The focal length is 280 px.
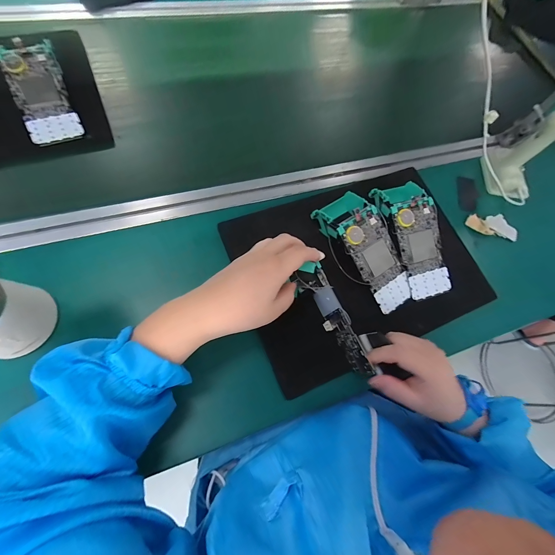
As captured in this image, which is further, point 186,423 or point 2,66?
point 2,66

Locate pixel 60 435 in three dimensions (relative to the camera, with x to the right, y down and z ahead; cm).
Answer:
(-16.3, 11.8, 21.4)

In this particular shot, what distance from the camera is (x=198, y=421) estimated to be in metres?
0.34

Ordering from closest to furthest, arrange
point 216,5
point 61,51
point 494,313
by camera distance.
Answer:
point 61,51 < point 216,5 < point 494,313

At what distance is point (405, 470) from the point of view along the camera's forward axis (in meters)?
0.27

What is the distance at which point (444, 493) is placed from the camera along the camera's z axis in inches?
9.80

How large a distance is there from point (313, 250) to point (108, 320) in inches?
11.24

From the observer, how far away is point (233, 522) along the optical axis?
0.669ft

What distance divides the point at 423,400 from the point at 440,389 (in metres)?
0.02

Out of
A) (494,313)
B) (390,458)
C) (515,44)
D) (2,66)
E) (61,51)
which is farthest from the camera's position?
(494,313)

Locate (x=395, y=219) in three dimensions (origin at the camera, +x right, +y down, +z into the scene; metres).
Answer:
(0.164, -0.080, 0.395)

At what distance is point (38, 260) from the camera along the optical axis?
1.075 ft

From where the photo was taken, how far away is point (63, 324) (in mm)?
349

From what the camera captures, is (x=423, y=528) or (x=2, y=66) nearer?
(x=423, y=528)

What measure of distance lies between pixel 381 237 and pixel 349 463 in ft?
0.89

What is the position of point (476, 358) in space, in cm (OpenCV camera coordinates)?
(78.5, 32.0, 112.1)

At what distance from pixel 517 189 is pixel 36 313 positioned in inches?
27.67

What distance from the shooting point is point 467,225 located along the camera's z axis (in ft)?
1.52

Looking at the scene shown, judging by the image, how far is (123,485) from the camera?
0.763 feet

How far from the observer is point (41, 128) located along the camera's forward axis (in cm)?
40.5

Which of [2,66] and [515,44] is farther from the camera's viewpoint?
[515,44]

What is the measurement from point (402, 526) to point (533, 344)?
1154 millimetres

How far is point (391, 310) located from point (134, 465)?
1.107 ft
